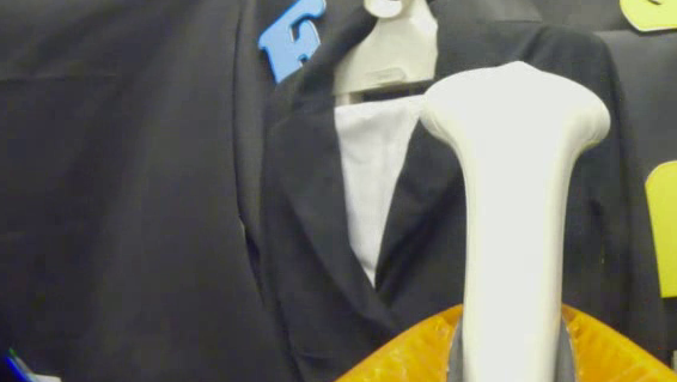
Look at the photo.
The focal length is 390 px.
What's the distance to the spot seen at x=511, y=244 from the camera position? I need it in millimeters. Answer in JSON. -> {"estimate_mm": 112}
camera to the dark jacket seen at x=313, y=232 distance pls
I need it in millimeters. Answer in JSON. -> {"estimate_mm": 384}
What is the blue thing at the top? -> a letter-shaped piece
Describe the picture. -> A dark jacket with white fabric at its neckline is in front of a dark backdrop, with a white and orange gripper in the foreground and blue and yellow shapes near the top and right edges.
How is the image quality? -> The image is somewhat soft and grainy, with the pale areas looking bright.
